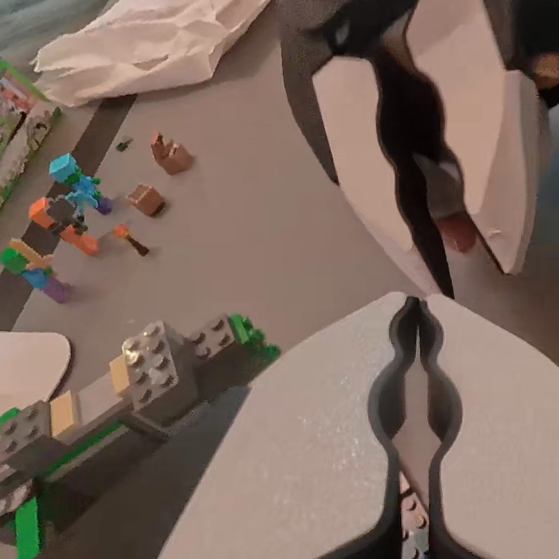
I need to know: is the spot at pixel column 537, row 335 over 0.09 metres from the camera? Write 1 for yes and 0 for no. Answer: 1
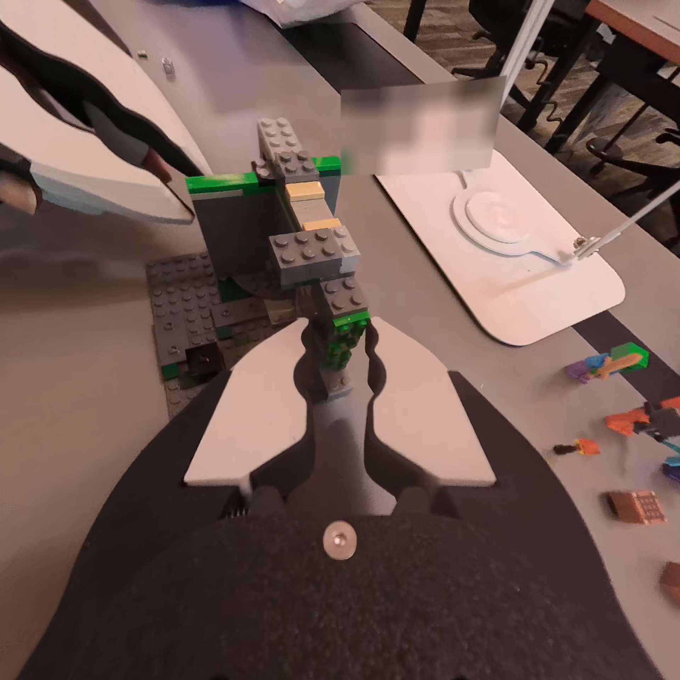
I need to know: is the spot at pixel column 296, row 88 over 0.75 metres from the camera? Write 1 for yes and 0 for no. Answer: 0
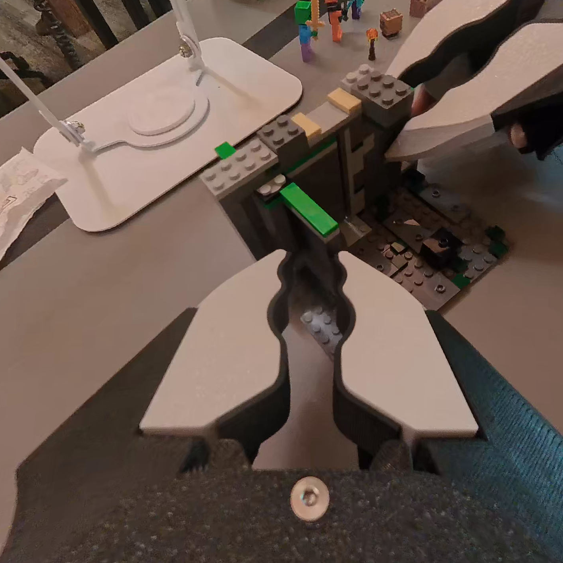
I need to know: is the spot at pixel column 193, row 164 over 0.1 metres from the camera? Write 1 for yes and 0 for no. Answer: 1
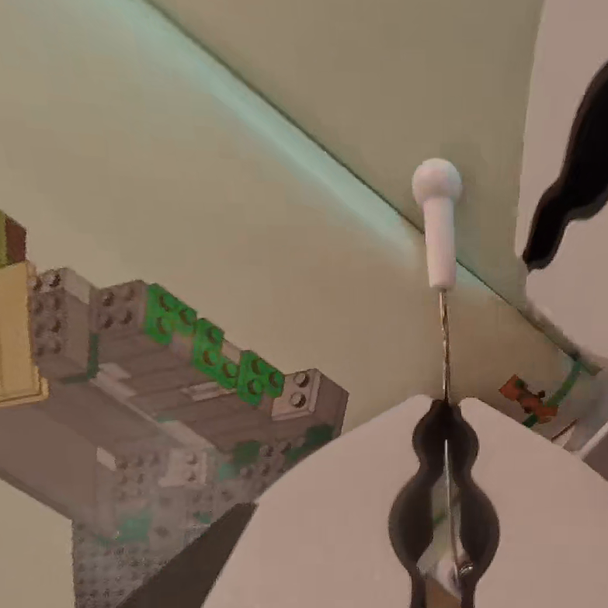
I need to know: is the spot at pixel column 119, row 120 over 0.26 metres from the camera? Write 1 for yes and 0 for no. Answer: 0
